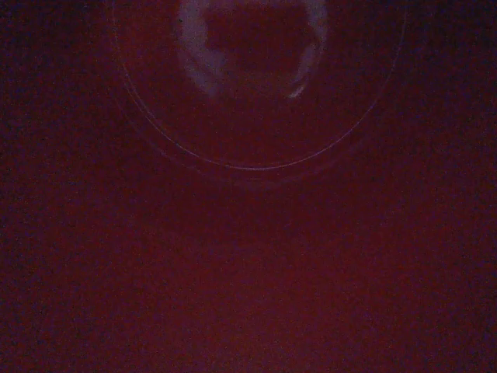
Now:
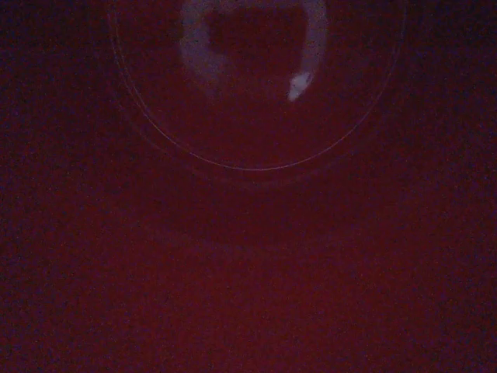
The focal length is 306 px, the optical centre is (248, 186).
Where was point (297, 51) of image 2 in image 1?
moved
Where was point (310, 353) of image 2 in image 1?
on the gripper
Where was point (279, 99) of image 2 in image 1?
moved
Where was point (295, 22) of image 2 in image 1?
moved
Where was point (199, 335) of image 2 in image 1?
on the gripper
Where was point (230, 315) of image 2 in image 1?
on the gripper
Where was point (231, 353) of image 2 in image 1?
on the gripper
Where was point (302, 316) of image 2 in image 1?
on the gripper
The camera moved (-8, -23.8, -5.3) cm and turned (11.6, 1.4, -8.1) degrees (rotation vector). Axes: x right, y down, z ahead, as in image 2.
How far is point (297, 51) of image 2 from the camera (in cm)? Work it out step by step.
In image 1: it moved, so can't triangulate
Depth ≈ 9.3 cm
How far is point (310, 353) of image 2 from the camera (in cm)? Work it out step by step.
In image 1: it moves with the camera, so can't triangulate
Depth ≈ 4.5 cm
